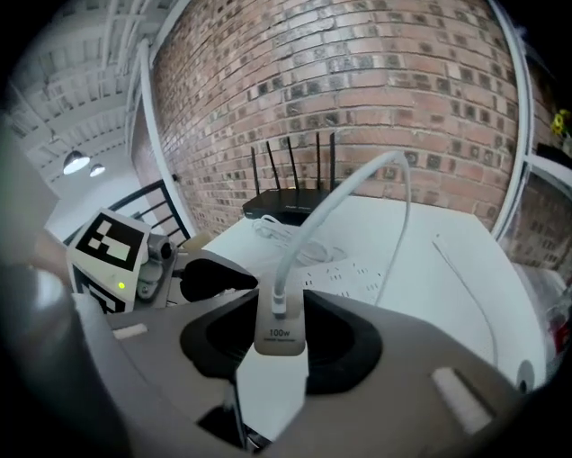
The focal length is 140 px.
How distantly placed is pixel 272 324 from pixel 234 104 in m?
0.786

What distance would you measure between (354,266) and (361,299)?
2.30 inches

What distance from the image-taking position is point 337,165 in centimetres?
43.5

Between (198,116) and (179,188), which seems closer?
(198,116)

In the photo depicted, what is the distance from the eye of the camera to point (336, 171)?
0.449 m

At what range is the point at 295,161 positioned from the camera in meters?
0.507

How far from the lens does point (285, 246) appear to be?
0.916ft

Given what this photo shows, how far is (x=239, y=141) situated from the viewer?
1.889 feet

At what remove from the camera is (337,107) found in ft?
1.066

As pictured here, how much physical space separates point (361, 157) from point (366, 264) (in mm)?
358

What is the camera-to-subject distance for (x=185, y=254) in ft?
0.495

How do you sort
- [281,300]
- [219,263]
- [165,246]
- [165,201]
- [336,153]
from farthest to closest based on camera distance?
[165,201] > [336,153] > [219,263] > [165,246] > [281,300]

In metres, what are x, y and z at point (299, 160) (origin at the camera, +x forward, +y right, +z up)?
(0.496, 0.055, 0.269)

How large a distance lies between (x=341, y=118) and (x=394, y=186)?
28.3 centimetres

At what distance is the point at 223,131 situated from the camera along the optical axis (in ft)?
1.921

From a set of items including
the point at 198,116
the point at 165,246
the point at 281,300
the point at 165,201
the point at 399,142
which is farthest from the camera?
the point at 165,201

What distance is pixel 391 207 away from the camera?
1.167 ft

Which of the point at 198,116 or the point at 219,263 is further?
the point at 198,116

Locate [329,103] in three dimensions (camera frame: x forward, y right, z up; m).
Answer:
(0.327, 0.141, 0.403)

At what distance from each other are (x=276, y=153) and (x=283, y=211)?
32.9 centimetres

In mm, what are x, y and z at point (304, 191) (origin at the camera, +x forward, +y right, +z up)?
(443, 62, 127)

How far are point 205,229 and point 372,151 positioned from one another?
1629 mm

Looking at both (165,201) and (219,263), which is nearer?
(219,263)
